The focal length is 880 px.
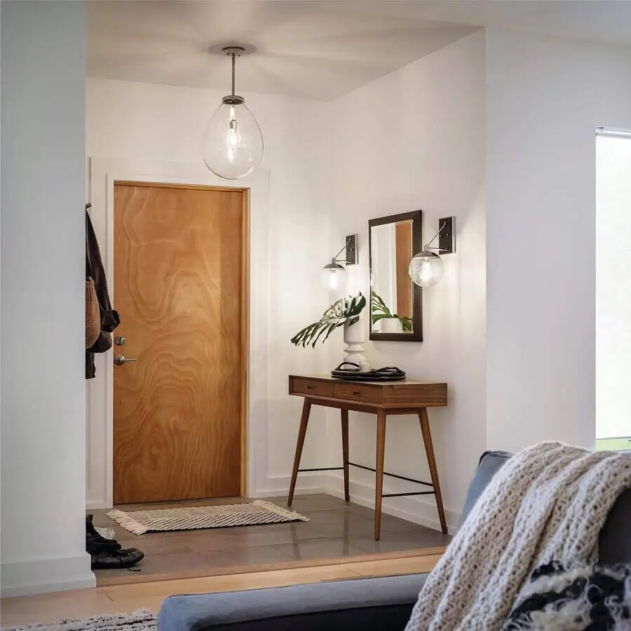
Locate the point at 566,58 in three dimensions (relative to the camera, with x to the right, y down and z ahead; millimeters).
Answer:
(1360, -1394, 4773)

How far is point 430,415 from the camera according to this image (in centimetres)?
497

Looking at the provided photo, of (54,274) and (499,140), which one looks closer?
(54,274)

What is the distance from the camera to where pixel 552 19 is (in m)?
4.40

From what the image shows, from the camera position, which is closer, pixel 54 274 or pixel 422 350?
pixel 54 274

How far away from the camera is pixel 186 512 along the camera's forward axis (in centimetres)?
526

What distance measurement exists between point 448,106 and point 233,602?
3676 mm

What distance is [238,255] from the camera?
5.95 m

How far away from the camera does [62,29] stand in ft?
12.3

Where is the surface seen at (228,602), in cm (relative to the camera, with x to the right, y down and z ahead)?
(-17, 56, 170)

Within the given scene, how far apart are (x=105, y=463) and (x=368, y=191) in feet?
7.75

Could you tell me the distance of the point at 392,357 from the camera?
5355mm

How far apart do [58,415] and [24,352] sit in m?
0.30

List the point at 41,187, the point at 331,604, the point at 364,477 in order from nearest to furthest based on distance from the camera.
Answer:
the point at 331,604
the point at 41,187
the point at 364,477

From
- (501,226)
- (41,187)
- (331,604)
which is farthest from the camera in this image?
(501,226)

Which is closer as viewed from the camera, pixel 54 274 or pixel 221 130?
pixel 54 274

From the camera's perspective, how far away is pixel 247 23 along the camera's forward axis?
4500mm

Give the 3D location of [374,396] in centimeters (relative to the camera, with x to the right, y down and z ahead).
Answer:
(31, 43, 466)

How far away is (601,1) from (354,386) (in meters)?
2.31

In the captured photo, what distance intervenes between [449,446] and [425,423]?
0.20 meters

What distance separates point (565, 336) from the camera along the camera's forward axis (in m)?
4.73

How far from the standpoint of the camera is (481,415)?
14.9 ft

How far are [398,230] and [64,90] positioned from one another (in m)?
2.22
